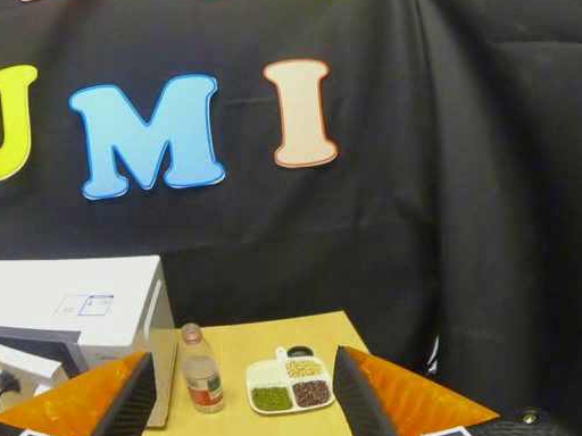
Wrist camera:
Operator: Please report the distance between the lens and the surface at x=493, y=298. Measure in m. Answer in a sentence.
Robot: The distance from the camera to the surface at x=493, y=298 is 0.679 m.
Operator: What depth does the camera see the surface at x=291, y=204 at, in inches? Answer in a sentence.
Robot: The surface at x=291, y=204 lies at roughly 33.0 in from the camera.
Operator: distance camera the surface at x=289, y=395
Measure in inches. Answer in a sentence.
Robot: Measured from the camera, the surface at x=289, y=395 is 22.6 in away.
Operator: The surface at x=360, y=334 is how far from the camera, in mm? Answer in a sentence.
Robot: The surface at x=360, y=334 lies at roughly 953 mm from the camera.
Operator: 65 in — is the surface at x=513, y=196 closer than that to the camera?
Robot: Yes
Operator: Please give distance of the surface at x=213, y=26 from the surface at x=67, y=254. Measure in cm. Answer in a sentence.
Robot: Between the surface at x=213, y=26 and the surface at x=67, y=254, the distance is 69.5 cm.
